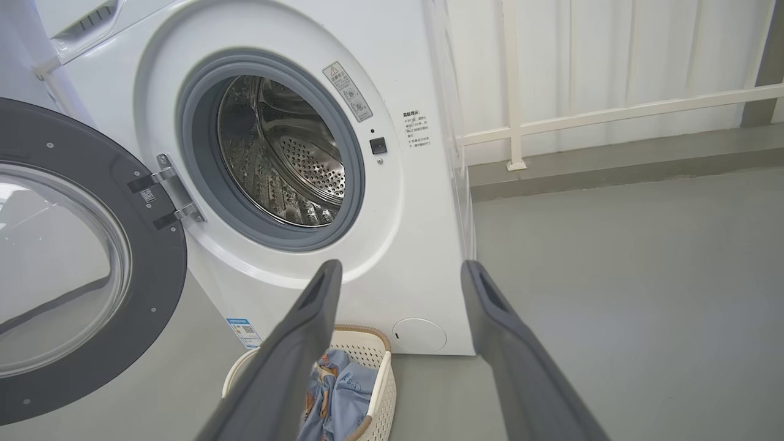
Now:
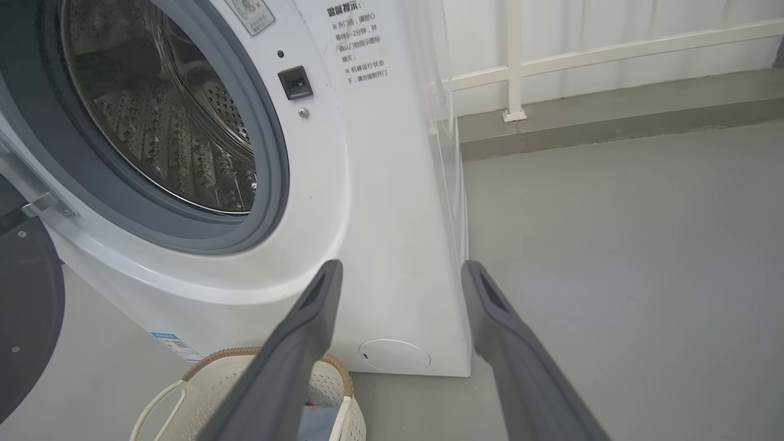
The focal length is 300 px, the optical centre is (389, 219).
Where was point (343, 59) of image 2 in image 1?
[408, 136]
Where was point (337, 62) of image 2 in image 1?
[404, 137]
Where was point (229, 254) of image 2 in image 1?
[308, 252]
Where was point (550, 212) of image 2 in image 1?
[545, 243]
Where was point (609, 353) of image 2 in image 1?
[585, 344]
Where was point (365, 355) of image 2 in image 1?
[397, 335]
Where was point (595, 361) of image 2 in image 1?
[573, 349]
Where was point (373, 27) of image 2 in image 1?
[425, 122]
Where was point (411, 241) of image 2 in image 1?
[437, 240]
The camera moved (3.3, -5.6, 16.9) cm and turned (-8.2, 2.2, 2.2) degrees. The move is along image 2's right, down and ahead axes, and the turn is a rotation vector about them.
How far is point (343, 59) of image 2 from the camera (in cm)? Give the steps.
Match in image 1: (408, 136)
Lens distortion: small
Without the rotation = (408, 136) rotated by (8.2, -2.2, -2.2) degrees = (393, 87)
Disparity in x = 393 − 343 = 50 px
Pixels from centre = 393 − 389 = 4 px
Depth = (focal length × move right − pixels from centre × move ahead) / disparity = (300 × 3.3 − 4 × 16.9) / 50 = (990 − 67.6) / 50 = 922.4 / 50 = 18.4 cm
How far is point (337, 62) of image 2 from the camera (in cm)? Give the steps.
Match in image 1: (404, 137)
Lens distortion: small
Without the rotation = (404, 137) rotated by (8.2, -2.2, -2.2) degrees = (389, 88)
Disparity in x = 389 − 337 = 52 px
Pixels from centre = 389 − 389 = 0 px
Depth = (focal length × move right − pixels from centre × move ahead) / disparity = (300 × 3.3 − 0 × 16.9) / 52 = (990 − 0) / 52 = 990 / 52 = 19.0 cm
